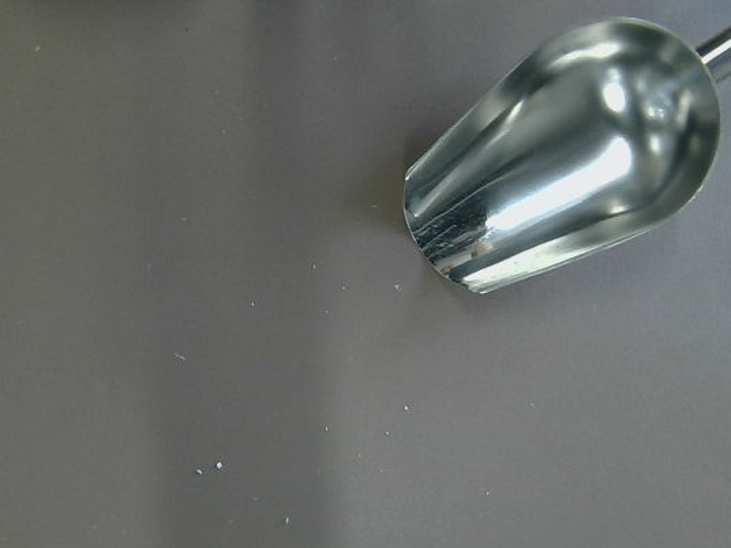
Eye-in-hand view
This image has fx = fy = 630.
dist pixel (411,48) to the metal scoop at (559,156) ... 9.4 cm
3D dist pixel (207,480) to pixel (716,111) ... 30.0 cm
3D dist pixel (246,274) to pixel (344,311) ... 5.4 cm
the metal scoop at (559,156) distance from viewpoint ... 28.6 cm
pixel (675,161) → pixel (405,293) length ... 14.0 cm
sensor-to-pixel (716,111) distance ... 26.7 cm
viewer distance to pixel (246,274) ... 32.6 cm
